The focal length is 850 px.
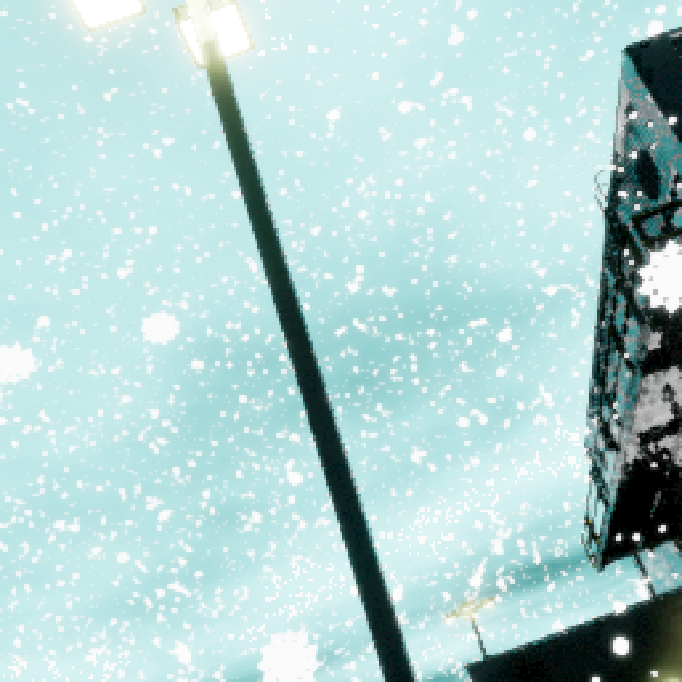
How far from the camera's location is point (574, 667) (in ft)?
66.4

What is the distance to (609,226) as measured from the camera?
24213 mm

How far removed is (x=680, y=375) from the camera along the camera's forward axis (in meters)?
16.3

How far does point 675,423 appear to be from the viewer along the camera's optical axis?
1838 cm

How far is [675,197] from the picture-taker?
19332mm

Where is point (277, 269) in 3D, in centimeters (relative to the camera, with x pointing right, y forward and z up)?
(-48, 695, 55)

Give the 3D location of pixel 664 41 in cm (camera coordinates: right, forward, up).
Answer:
(719, 1857, 657)

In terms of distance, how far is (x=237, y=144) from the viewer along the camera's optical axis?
7.69m

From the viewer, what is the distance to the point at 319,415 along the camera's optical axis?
6230 millimetres

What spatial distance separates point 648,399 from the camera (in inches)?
665

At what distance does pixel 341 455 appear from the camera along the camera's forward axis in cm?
604

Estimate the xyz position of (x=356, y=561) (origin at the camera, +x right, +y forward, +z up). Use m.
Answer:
(0.12, 5.64, -1.49)
